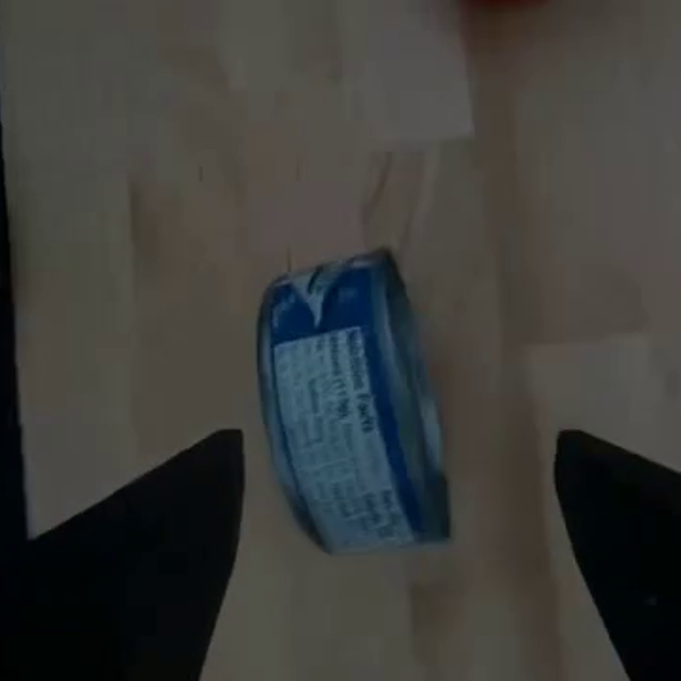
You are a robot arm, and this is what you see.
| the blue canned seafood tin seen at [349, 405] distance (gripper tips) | 2.1 cm |
